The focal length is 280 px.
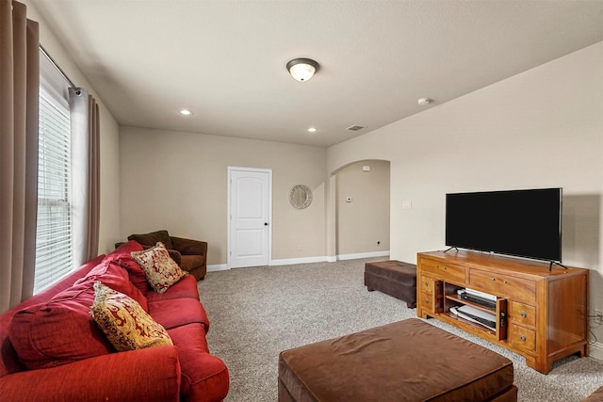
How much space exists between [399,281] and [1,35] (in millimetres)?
3988

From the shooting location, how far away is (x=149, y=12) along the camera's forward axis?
1.96 metres

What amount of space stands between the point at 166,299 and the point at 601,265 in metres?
3.68

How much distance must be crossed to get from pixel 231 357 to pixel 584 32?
3.82m

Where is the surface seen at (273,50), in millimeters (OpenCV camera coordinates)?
(-241, -1309, 2430)

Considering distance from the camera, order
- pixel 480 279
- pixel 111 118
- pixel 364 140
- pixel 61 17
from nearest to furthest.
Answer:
pixel 61 17 → pixel 480 279 → pixel 111 118 → pixel 364 140

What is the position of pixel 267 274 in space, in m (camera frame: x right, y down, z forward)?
(-0.63, 1.35, 5.15)

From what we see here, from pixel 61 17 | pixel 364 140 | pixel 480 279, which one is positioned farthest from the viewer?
pixel 364 140

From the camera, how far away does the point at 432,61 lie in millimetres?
2611

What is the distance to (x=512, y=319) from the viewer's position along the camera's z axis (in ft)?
7.64

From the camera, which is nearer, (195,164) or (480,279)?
(480,279)

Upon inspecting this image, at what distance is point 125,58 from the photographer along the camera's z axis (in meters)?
2.58

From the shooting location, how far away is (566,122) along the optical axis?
2.51 meters

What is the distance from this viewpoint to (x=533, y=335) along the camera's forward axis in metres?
2.18

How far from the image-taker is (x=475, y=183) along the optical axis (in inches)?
129

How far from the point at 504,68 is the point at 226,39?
8.60 feet

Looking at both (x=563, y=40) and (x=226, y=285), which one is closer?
(x=563, y=40)

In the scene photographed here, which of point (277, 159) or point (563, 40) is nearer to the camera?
point (563, 40)

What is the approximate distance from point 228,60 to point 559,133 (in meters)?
3.12

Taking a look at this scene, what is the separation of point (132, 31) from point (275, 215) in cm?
418

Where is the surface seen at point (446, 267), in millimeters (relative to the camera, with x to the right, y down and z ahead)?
(1505, 696, 2912)

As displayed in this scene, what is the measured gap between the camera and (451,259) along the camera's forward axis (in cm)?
287

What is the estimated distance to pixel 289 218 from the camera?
6086 millimetres
